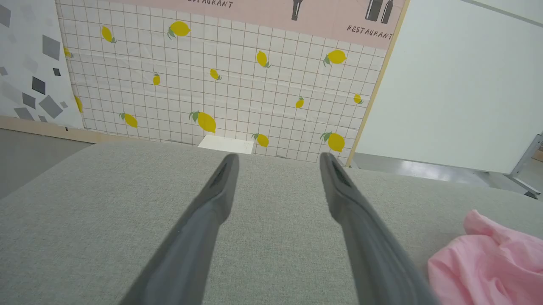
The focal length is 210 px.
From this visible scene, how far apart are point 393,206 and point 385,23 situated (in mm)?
693

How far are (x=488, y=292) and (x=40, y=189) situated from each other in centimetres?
54.6

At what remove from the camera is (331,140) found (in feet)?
3.061

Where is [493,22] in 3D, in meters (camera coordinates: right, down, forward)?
(1.004, -0.546, 0.851)

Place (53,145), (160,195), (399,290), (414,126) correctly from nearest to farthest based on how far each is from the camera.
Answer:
(399,290) < (160,195) < (53,145) < (414,126)

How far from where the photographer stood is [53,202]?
25.1cm

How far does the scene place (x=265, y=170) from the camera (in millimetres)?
380

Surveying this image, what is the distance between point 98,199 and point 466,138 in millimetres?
1579

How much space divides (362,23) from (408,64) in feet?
1.282

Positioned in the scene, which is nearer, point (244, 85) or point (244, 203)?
point (244, 203)

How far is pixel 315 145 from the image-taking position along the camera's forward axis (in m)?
0.945

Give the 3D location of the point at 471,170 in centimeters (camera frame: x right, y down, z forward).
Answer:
(128.1, 16.6, 125.2)

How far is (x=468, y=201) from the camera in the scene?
1.274 ft

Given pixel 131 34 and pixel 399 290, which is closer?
pixel 399 290

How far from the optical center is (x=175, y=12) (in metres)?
0.714

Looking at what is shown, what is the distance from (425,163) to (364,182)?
114.3 cm

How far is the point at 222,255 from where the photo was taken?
0.718 feet

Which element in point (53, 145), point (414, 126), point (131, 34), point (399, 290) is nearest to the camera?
point (399, 290)

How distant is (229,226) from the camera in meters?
0.253

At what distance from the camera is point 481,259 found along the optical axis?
0.683ft

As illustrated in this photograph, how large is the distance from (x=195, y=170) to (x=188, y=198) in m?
0.070

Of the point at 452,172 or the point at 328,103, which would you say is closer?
the point at 328,103

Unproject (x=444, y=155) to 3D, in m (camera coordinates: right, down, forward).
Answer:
(1.017, 0.066, 1.167)
